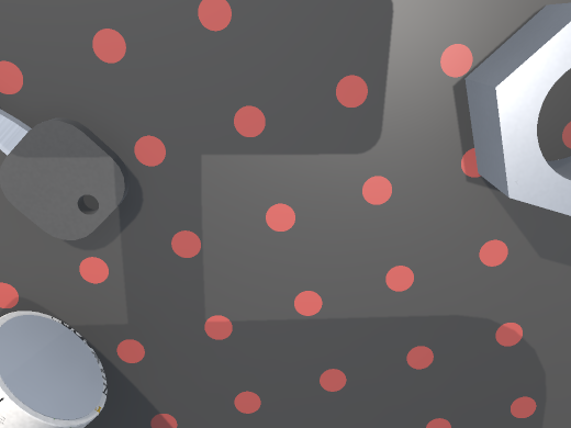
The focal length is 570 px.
The estimated depth of the nut seen at (524, 87) from the camera is 8.7 cm.
The z-distance from the camera to the battery seen at (22, 397) is 9.8 cm.
As far as I can tell, the key seen at (48, 166) is 10.7 cm from the camera.
The z-distance from the camera to the spot at (224, 397) is 12.6 cm.
Measured from the camera, the spot at (428, 415) is 12.7 cm away.
